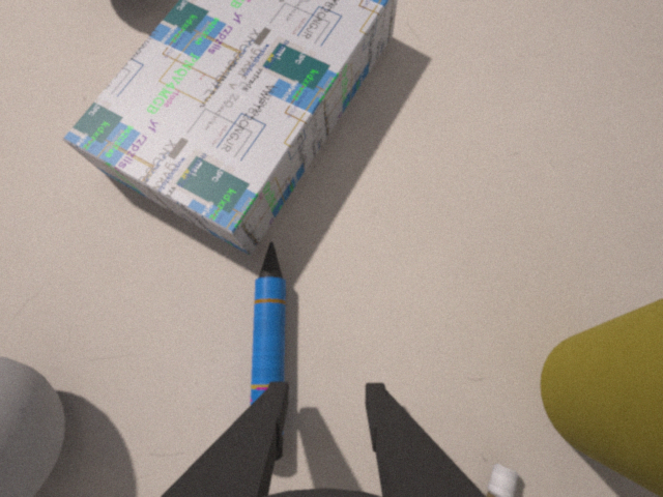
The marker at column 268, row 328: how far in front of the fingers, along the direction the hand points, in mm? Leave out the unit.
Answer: 13
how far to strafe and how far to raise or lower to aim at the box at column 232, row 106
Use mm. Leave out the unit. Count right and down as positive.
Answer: [-45, -125]
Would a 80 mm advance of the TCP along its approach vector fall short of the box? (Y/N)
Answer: N
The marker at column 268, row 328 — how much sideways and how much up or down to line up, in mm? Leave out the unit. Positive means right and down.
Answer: [-26, -24]
